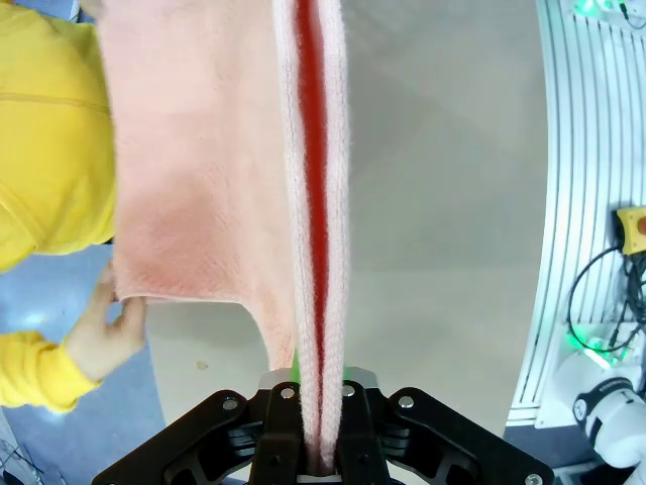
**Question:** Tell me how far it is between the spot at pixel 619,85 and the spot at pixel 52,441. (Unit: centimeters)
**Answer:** Roughly 358.0 centimeters.

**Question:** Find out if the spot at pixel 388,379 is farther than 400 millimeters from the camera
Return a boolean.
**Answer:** true

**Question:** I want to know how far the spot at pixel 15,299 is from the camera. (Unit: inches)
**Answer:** 70.4 inches or so.

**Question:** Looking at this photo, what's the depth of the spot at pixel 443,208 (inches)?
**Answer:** Approximately 17.7 inches.

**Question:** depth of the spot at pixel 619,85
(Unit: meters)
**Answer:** About 0.479 meters.

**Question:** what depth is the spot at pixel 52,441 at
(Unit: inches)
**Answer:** That's 79.4 inches.

